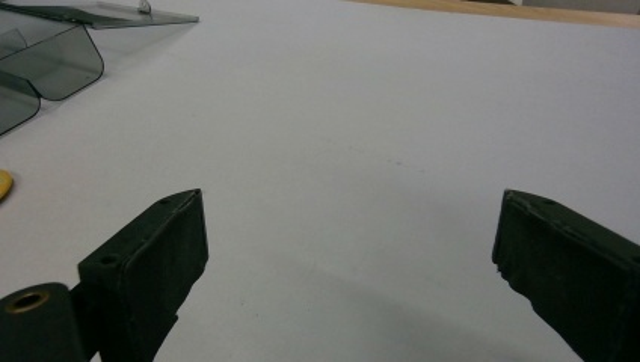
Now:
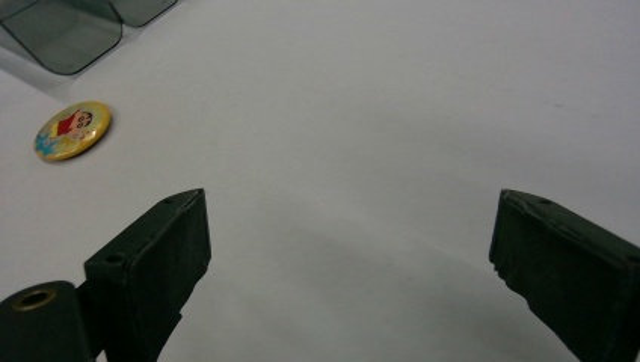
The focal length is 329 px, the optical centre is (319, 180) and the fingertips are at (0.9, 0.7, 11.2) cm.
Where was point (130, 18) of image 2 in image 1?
[49, 93]
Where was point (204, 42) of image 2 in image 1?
[118, 114]
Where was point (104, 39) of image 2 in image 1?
[21, 112]
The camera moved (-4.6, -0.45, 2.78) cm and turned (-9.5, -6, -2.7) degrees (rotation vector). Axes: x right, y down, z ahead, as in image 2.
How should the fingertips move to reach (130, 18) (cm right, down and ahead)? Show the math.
In image 1: (49, 93)
Lens distortion: small
Corrected for the turn = (49, 93) rotated by (9.5, 6, 2.7) degrees = (94, 29)
Shift in x = 94 - 130 = -36 px
Pixels from centre = 94 - 319 = -225 px
Depth = (focal length × move right - pixels from centre × move ahead) / shift = (329 × (-4.6) - (-225) × 2.78) / (-36) = (-1513.4 - (-625.5)) / (-36) = -887.9 / (-36) = 24.7 cm
Right of the camera ≈ -14.4 cm
Down from the camera ≈ -12.2 cm
From the fingertips = (right, down, depth) - fingertips = (-14.4, -12.2, 24.7) - (0.9, 0.7, 11.2) = (-15.3, -12.9, 13.5) cm
Would the fingertips close on that exact spot? no
